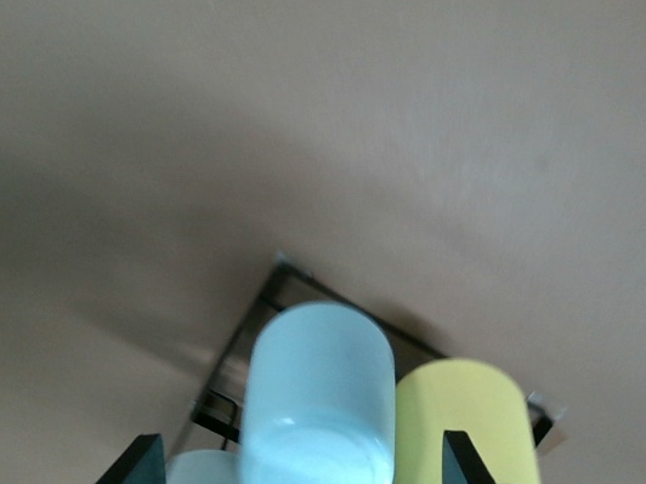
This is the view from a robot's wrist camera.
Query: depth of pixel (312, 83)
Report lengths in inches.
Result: approximately 11.6 inches
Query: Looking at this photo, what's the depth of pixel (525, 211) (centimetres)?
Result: approximately 30.9 centimetres
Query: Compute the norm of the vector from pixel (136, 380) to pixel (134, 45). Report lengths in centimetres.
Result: approximately 22.4 centimetres
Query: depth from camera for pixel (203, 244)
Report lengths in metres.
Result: approximately 0.315 metres
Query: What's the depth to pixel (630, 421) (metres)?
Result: approximately 0.340 metres
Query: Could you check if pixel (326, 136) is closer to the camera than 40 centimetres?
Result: yes
